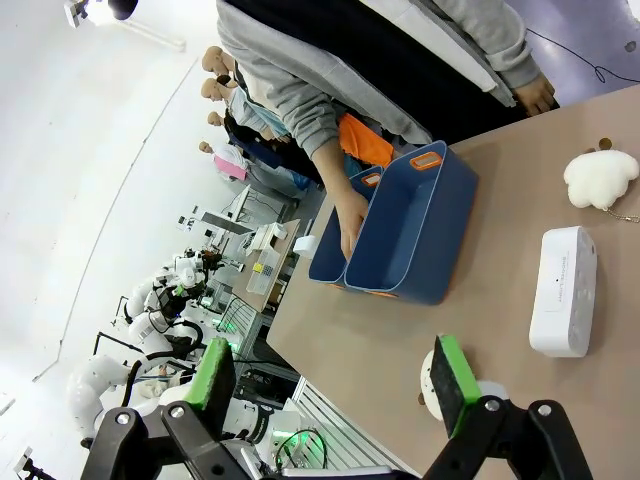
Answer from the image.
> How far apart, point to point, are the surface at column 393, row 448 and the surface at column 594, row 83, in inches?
That's roughly 71.6 in.
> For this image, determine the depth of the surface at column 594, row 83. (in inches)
It's roughly 50.1 in from the lens.
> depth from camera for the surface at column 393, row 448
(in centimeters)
Close to 49.9 cm.
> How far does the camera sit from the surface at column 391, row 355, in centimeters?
Its depth is about 61.8 cm.
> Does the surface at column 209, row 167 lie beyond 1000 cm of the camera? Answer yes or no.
no
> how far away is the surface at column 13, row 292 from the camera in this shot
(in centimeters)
Somewhere near 394.6 cm.
